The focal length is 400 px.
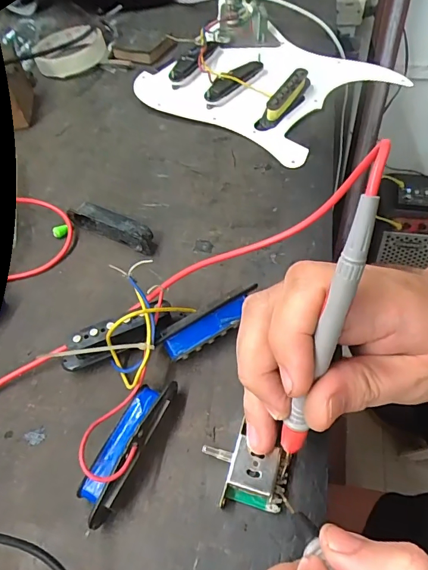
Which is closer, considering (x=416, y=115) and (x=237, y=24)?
(x=237, y=24)

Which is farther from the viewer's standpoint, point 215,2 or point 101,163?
point 215,2

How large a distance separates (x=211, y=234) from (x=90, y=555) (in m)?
0.217

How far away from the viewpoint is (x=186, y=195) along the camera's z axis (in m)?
0.346

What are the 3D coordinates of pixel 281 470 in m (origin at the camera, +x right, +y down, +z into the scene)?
(0.036, 0.098, 0.213)

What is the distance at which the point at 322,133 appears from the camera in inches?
14.77

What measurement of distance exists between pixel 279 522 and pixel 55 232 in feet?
0.842

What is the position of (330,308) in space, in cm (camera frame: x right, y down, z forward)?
(4.5, 0.9, 15.5)

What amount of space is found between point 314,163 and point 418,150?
0.799 metres

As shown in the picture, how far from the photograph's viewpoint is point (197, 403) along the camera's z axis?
0.242 meters

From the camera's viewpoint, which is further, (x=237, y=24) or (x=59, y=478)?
(x=237, y=24)

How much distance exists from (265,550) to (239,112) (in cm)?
35.5

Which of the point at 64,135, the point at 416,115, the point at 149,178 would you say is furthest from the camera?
the point at 416,115

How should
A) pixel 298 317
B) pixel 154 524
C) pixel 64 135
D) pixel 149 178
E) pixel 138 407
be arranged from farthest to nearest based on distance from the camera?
pixel 64 135 > pixel 149 178 > pixel 138 407 > pixel 154 524 > pixel 298 317

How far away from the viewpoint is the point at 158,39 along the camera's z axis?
47.5 cm

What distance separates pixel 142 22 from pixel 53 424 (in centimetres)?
55.2

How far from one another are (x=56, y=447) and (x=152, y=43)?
1.481 ft

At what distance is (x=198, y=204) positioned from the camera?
0.340 m

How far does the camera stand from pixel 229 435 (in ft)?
0.752

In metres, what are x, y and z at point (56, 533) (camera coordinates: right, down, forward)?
(-0.080, 0.126, 0.207)

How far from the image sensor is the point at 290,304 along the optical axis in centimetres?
16.4

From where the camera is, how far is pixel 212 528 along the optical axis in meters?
0.204

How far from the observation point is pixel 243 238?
31.3 cm
